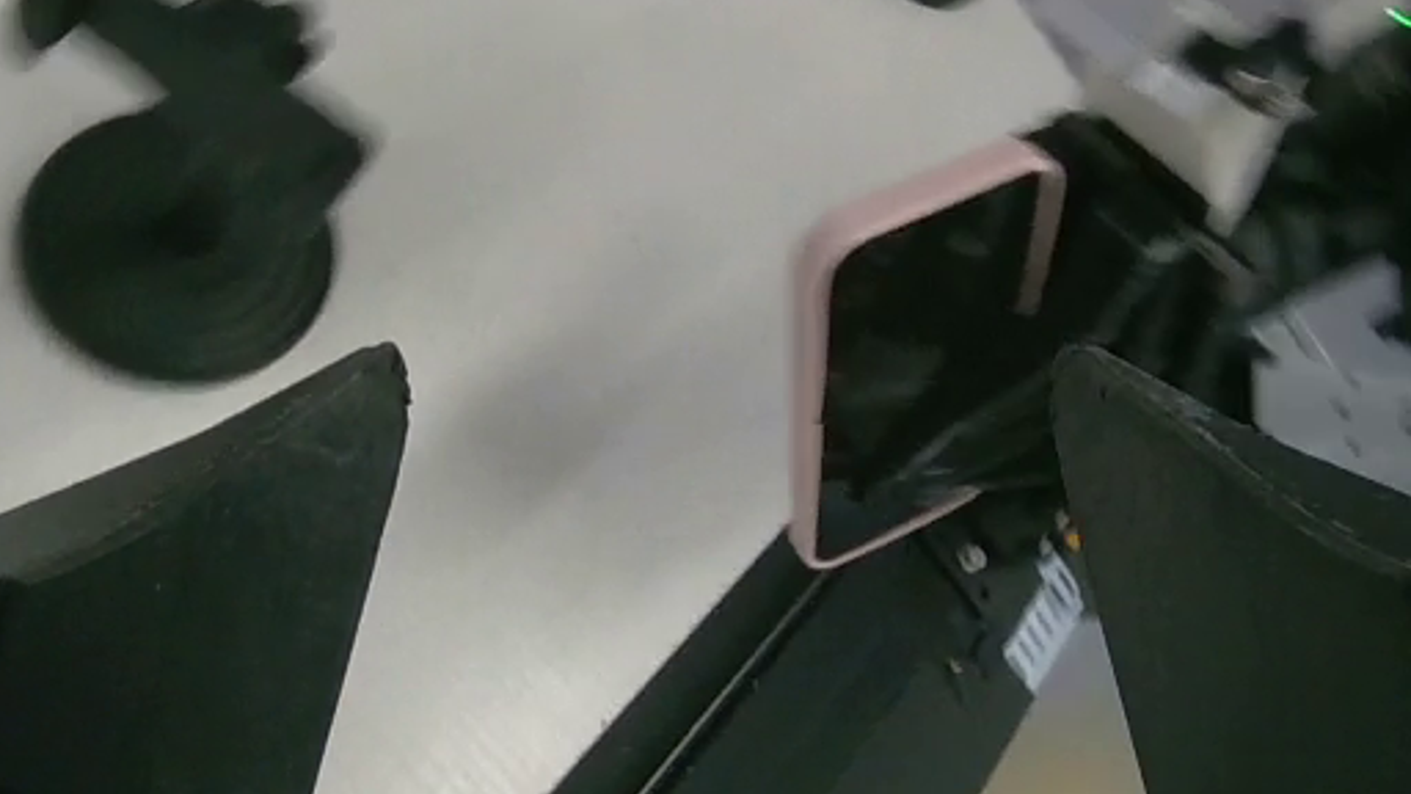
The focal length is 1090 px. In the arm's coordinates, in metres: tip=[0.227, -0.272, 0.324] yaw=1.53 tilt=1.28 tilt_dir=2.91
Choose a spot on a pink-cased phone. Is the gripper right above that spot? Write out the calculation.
Pink-cased phone: at (847, 227)
Going straight down, the gripper lands at: (280, 527)
Offset right in the image ~ 0.074 m
Offset up in the image ~ 0.057 m
Image right, in the arm's axes = (cos(yaw), sin(yaw)) = (cos(1.53), sin(1.53)) = (0.041, 0.999)
Image up, in the arm's axes = (-sin(yaw), cos(yaw)) = (-0.999, 0.041)
Move = offset right * image right + offset up * image up = 0.074 * (0.041, 0.999) + 0.057 * (-0.999, 0.041) = (-0.054, 0.076) m
New position = tip + move = (0.227, -0.272) + (-0.054, 0.076) = (0.173, -0.196) m
Distance to move = sqrt((-0.054)**2 + 0.076**2) = 0.093 m
Lined up (within 0.02 m)? 0.093 >= 0.02, so no
